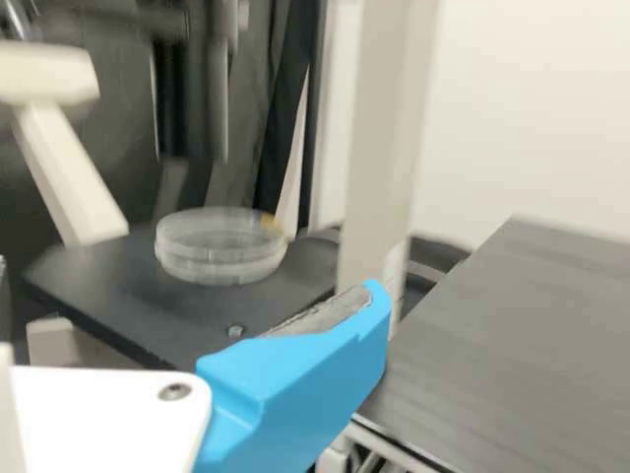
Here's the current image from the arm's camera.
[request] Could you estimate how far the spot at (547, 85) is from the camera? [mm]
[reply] roughly 761 mm
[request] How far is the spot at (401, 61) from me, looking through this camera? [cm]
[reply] roughly 20.0 cm
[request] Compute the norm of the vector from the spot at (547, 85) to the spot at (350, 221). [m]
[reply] roughly 0.697 m
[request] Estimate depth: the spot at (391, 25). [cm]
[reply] roughly 19.9 cm
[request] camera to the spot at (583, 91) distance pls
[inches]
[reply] roughly 28.9 in
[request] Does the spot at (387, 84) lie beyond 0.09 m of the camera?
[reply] yep
